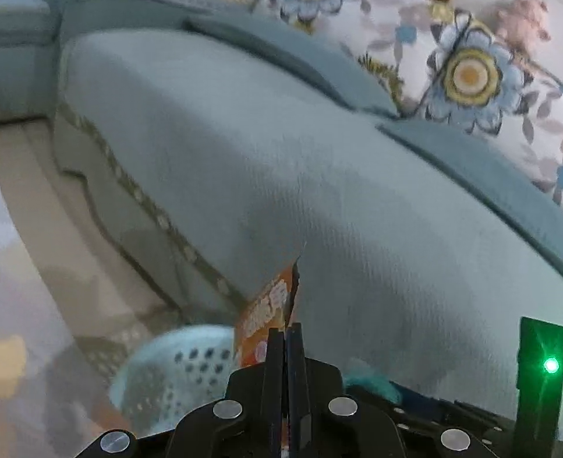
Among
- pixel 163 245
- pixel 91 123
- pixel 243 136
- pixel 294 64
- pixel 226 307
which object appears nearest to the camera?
pixel 243 136

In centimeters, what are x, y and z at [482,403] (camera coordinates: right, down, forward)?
(23.1, 19.7, 32.9)

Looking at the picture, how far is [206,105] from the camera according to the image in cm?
50.7

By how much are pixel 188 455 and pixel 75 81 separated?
90.4 centimetres

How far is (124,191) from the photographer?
65.1 cm

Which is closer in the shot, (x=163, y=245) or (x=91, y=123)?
(x=163, y=245)

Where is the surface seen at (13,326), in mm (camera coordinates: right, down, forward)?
(-154, 53, 157)

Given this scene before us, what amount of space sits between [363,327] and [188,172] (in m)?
0.329

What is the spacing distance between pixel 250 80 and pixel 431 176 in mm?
380

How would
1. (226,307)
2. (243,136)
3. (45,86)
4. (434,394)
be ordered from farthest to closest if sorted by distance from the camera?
(45,86), (226,307), (243,136), (434,394)

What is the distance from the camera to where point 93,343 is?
0.555 meters

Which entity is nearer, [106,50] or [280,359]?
[280,359]

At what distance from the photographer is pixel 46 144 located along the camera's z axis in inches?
36.14

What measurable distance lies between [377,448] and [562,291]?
640mm

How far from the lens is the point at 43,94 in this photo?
89.7 centimetres

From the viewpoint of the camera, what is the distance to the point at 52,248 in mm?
660

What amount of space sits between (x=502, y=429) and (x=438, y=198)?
0.434 meters

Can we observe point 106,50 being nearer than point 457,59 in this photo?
Yes

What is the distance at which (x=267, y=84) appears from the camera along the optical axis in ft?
2.173

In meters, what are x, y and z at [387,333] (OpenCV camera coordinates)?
(0.122, 0.119, 0.388)

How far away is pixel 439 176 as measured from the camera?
60.9 centimetres

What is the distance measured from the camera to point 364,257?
388 millimetres

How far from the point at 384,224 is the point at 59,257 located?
64.1 centimetres
